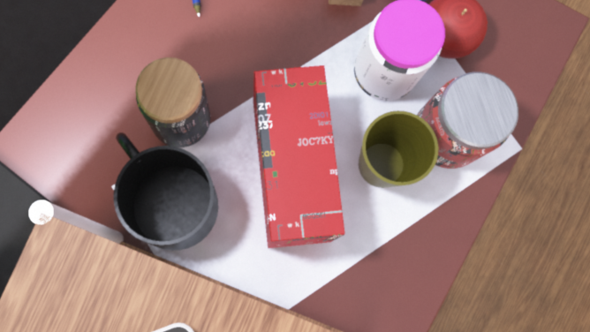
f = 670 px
Query: Compute the depth of the box at (297, 157) in camera coordinates. Round it.
Result: 59 cm
Query: In this picture, how far from the camera is the spot at pixel (126, 299)? Round it.
Result: 42 cm
Query: distance camera the jar at (398, 49)
Round it.
Result: 60 cm
Query: If you stretched a string from the spot at pixel (142, 158) straight to the jar at (398, 49), how long would it be? Round it.
Result: 25 cm
Query: If you measured from the camera, would the spot at pixel (421, 101) or the spot at pixel (142, 158) be closer?
Result: the spot at pixel (142, 158)
